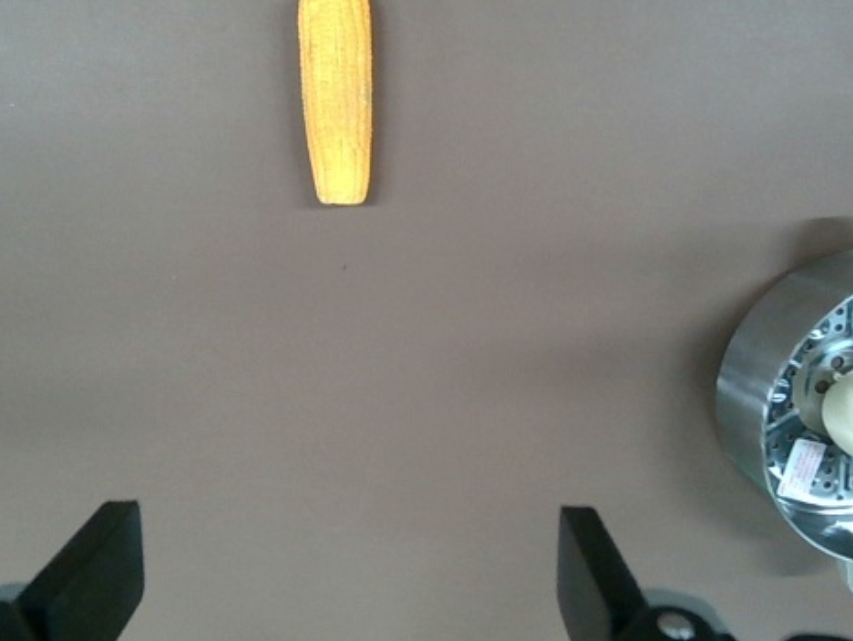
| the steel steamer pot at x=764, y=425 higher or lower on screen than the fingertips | higher |
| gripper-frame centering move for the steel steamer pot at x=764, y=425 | right: 0.28 meters and down: 0.10 meters |
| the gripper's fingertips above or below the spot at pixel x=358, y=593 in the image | above |
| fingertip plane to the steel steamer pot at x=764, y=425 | 0.34 meters |
